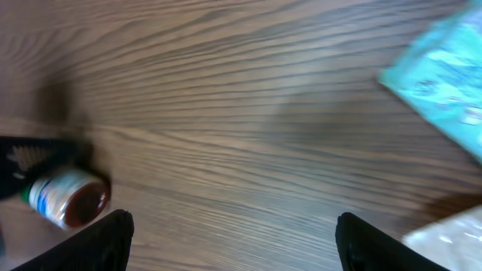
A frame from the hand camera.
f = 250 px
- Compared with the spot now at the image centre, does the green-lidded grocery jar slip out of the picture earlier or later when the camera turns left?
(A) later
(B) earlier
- A
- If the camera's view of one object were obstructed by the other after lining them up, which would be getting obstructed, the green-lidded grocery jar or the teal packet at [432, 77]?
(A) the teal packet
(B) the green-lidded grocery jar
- B
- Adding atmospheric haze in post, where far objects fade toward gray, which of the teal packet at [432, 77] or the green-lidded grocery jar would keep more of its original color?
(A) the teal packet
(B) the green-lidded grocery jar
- A
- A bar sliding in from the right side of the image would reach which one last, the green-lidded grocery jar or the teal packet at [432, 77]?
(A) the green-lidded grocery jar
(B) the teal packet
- A
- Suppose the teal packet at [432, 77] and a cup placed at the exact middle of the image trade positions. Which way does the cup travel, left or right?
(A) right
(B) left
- A
